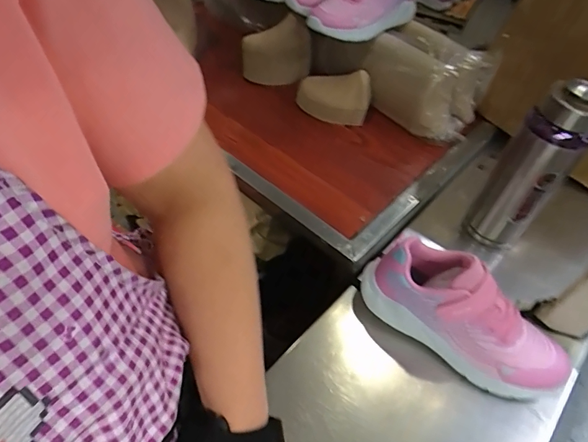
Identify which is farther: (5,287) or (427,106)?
(427,106)

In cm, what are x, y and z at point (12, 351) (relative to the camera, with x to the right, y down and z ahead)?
(-11.4, 5.3, 16.2)

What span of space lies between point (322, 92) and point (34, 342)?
0.660m

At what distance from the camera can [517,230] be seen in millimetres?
549

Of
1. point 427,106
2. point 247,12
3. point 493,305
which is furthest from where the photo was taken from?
point 247,12

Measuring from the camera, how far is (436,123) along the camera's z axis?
0.683 meters

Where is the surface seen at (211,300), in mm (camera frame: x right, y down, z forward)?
(-60, 57, 292)

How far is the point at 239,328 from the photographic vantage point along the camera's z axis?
294 millimetres

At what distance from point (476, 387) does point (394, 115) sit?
46.4 cm

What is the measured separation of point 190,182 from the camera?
0.285m

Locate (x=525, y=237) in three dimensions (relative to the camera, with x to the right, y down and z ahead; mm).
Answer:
(401, 28, 698)

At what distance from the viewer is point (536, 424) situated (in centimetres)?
43.4

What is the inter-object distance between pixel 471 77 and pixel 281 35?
338 millimetres

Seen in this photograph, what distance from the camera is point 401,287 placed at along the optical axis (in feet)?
1.478

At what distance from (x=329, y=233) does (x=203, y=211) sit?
292 mm

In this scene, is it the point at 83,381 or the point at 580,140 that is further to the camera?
the point at 580,140

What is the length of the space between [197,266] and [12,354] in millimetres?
138

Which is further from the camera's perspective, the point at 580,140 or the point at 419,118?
the point at 419,118

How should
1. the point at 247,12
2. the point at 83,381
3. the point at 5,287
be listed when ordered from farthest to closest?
the point at 247,12
the point at 83,381
the point at 5,287

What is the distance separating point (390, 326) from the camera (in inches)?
19.43

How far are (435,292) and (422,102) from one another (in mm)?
349

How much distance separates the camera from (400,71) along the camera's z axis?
2.114ft

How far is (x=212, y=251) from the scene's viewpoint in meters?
0.289
